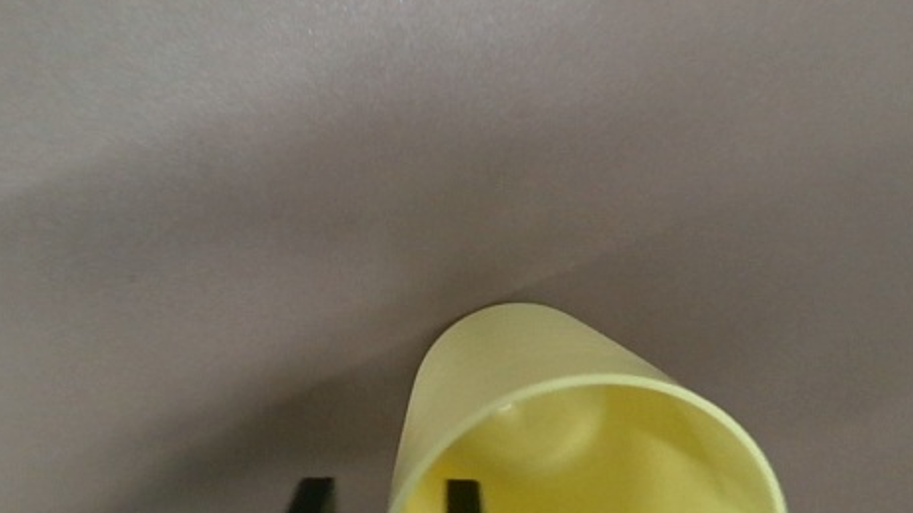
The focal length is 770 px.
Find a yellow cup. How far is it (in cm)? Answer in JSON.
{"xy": [618, 482], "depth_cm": 19.6}
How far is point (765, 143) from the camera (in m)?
0.20
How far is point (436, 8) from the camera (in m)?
0.19
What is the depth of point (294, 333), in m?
0.20
